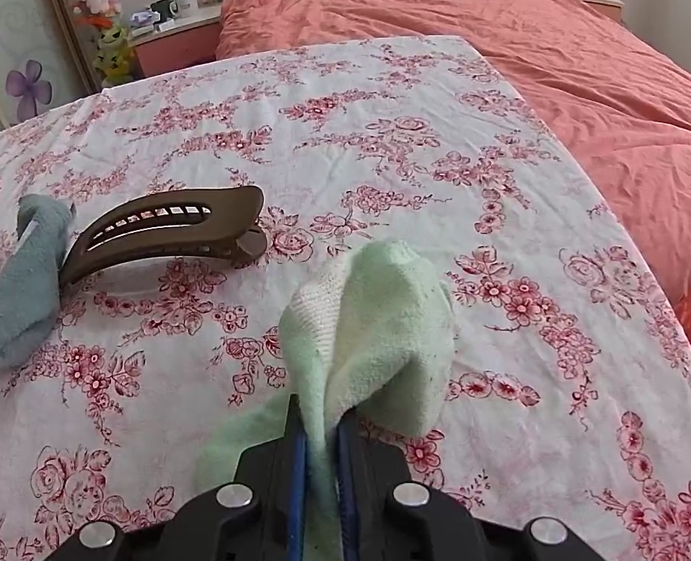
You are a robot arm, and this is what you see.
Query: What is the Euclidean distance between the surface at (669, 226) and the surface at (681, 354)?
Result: Straight line: 51.7 cm.
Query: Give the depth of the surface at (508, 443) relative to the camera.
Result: Looks like 11.7 cm.
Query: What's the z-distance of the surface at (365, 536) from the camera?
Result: Depth: 6.4 cm.
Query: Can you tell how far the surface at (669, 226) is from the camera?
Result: I'd say 50.6 cm.
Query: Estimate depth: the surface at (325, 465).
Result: Close to 9.1 cm.
